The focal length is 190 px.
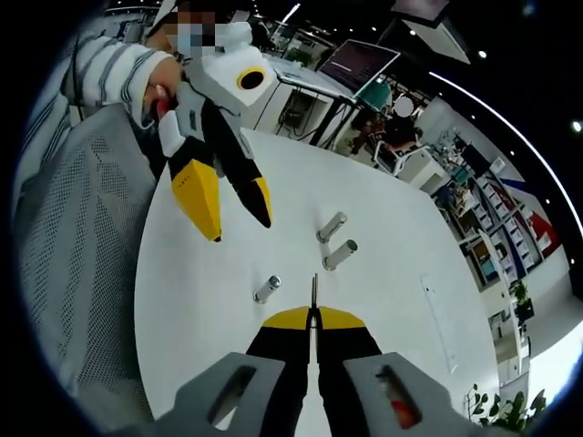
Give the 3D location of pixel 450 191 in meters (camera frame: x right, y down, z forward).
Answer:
(3.095, -0.658, 3.165)

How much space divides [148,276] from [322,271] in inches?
10.16

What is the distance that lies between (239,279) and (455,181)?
4.325 m

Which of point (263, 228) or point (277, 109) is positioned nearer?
point (263, 228)

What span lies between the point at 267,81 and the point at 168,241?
0.749 feet

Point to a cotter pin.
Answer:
[313, 292]

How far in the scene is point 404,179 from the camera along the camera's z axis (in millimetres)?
3157

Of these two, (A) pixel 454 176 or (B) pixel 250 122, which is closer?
(B) pixel 250 122

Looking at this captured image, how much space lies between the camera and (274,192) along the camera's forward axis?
0.363 m

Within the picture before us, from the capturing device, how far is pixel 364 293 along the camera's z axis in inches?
12.40

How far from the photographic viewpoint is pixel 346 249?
0.275 meters

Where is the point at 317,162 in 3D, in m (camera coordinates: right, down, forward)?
(0.040, -0.167, 0.515)

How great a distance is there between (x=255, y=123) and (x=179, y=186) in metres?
2.059

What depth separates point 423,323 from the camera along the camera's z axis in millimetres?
333

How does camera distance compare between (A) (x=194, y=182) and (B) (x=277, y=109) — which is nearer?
(A) (x=194, y=182)

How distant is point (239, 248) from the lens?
26.2 centimetres

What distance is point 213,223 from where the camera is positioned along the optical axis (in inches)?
4.27

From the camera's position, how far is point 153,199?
9.16 inches
